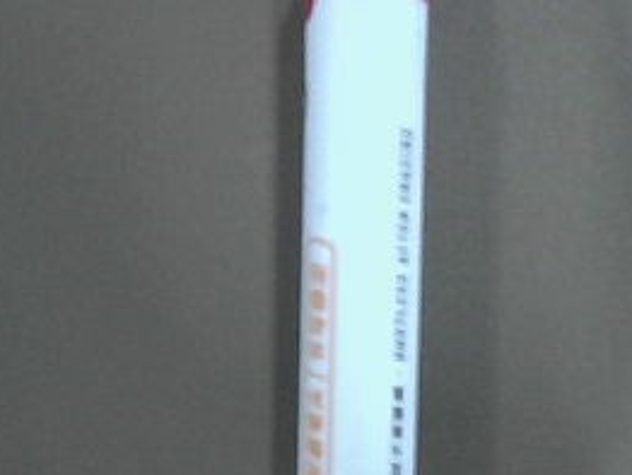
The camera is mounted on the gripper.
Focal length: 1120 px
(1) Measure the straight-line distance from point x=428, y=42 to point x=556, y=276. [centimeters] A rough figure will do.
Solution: 4 cm
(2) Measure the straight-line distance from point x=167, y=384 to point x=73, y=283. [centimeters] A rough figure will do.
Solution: 2 cm
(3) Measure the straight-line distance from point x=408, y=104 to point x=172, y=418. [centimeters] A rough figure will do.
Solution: 5 cm
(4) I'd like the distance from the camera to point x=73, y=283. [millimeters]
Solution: 151 mm
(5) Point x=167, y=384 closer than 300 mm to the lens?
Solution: yes
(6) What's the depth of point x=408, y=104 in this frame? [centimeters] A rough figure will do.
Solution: 14 cm
